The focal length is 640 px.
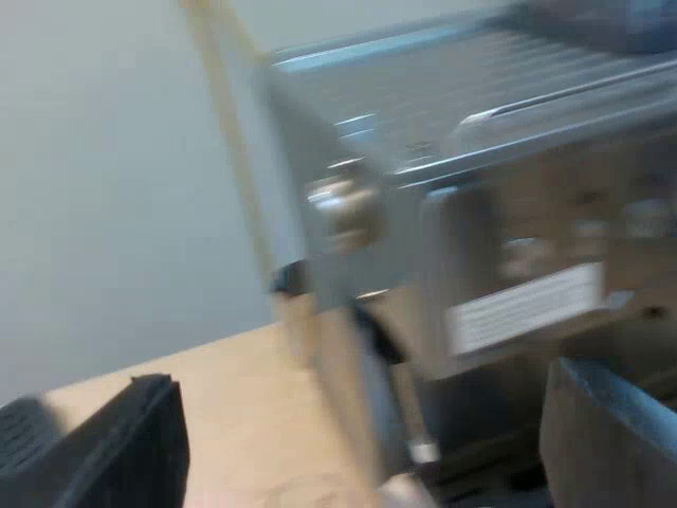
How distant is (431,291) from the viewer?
10.32 inches

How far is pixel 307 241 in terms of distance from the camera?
1.537ft

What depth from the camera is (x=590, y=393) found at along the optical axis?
9.9 centimetres

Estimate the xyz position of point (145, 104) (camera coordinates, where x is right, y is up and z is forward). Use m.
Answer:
(-0.319, 0.262, 1.019)

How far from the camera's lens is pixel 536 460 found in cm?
45.1

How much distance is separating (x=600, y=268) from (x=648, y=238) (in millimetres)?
26

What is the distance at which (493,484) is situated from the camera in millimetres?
438

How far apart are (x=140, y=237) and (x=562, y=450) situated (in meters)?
1.08

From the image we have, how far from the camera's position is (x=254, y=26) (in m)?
1.02

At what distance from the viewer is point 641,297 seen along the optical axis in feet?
0.99

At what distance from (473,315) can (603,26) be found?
192mm

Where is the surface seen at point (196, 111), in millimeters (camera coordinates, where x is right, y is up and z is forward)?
(-246, 258, 1048)

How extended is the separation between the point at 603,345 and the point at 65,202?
2.890ft

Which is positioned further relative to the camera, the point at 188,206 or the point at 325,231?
the point at 188,206

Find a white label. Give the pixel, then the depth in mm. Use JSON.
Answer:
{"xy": [524, 307], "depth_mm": 278}

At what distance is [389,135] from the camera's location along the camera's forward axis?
0.28 meters

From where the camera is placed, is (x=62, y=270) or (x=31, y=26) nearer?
(x=31, y=26)

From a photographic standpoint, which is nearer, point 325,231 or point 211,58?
point 325,231
